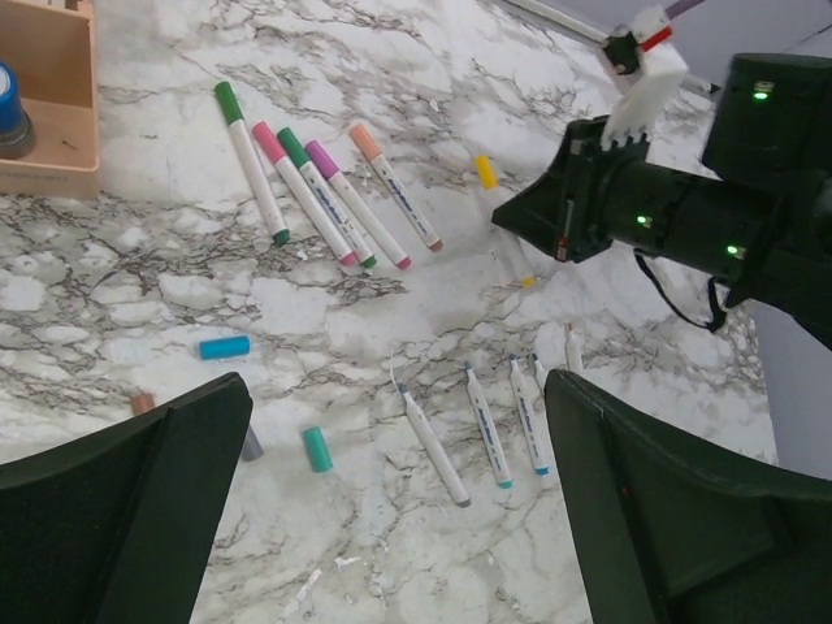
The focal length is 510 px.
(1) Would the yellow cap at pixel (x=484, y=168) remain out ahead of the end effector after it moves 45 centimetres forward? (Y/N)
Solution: N
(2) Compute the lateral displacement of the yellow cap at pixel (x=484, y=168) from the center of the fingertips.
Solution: 7.1 centimetres to the right
